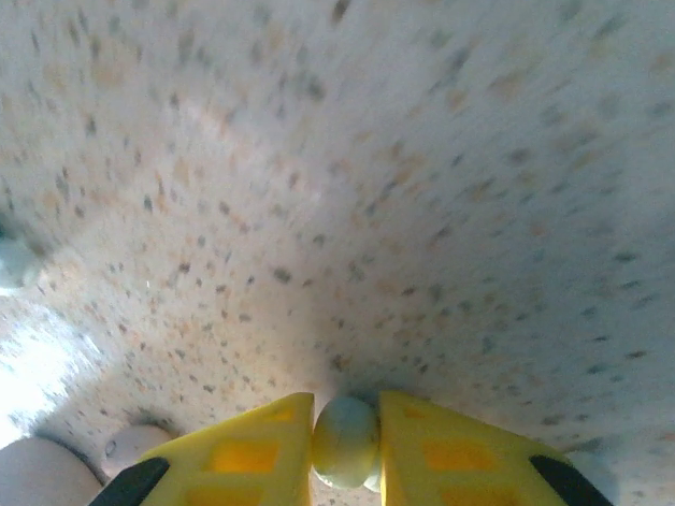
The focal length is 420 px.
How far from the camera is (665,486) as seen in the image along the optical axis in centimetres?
8.5

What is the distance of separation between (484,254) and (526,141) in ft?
0.064

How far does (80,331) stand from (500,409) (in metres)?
0.108

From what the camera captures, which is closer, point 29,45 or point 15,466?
point 29,45

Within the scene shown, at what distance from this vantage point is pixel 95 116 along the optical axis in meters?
0.078

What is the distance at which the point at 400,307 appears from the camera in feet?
0.266

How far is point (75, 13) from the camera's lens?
0.228 feet

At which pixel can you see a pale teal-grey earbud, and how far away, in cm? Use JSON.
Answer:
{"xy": [346, 442], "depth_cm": 8.5}

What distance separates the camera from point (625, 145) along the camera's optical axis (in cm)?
5.7

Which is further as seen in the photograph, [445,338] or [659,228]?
[445,338]

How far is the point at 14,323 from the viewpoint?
12.1cm

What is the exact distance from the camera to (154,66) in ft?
0.231

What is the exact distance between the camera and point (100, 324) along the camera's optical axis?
0.110 meters

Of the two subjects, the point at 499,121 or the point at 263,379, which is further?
the point at 263,379

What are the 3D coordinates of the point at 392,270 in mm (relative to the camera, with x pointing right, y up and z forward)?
(10, -3, 77)

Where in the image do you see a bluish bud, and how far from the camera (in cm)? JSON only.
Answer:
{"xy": [10, 262], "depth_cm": 9.6}

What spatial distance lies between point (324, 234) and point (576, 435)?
67mm

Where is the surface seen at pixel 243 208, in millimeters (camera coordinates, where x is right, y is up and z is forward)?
(-18, 8, 80)

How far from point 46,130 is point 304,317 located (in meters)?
0.064
